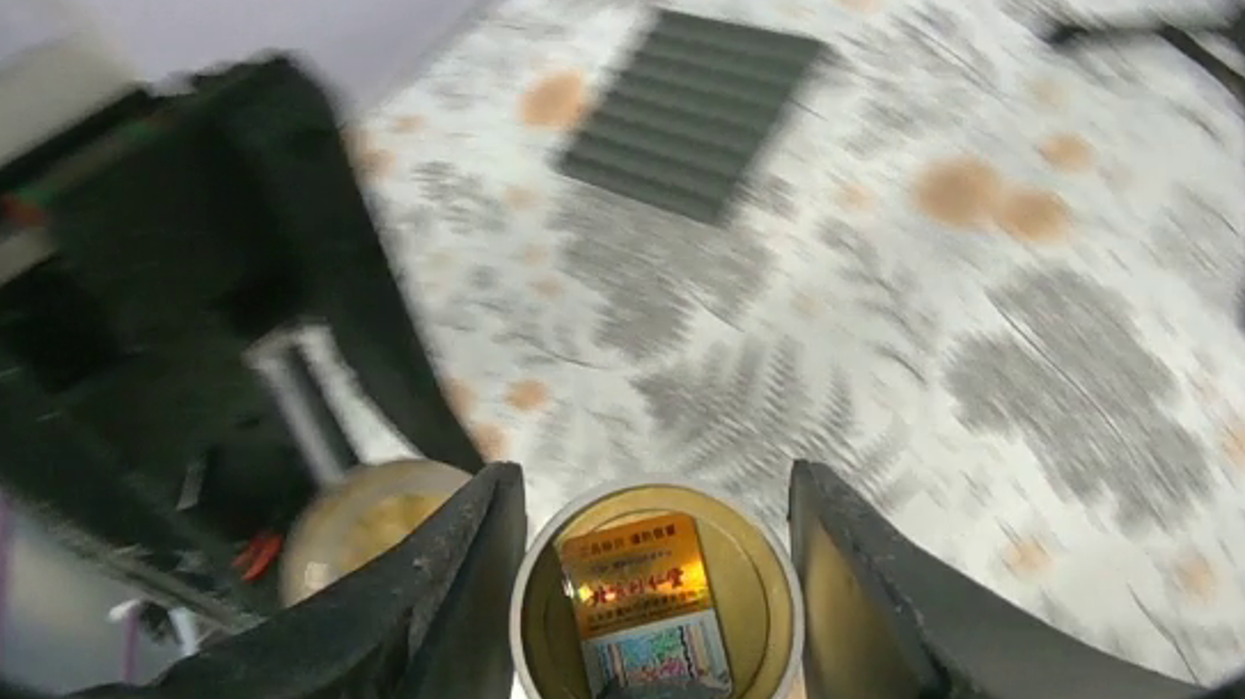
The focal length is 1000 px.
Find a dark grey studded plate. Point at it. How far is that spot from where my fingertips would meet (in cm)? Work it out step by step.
Where the fingertips would meet: at (657, 484), depth ≈ 14.9 cm
Dark grey studded plate: at (677, 131), depth ≈ 58.4 cm
Forward = object depth − fingertip depth = 58.4 − 14.9 = 43.5 cm
Right of the fingertips ≈ 0.9 cm
Down from the fingertips ≈ -15.4 cm
Straight-line distance = √(forward² + right² + down²) = √(43.5² + 0.9² + (-15.4)²) = 46.2 cm
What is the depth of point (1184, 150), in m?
0.460
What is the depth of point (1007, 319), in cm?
45.7
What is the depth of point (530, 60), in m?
0.676
